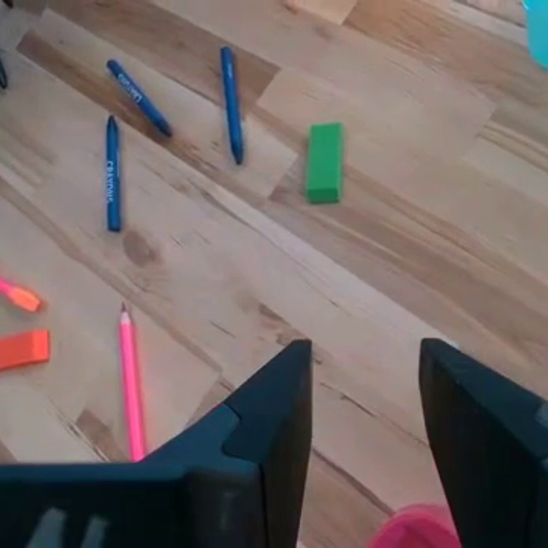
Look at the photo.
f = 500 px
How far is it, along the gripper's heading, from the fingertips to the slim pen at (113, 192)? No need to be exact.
Approx. 24cm.
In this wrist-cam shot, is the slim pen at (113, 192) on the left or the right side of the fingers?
Hmm, left.
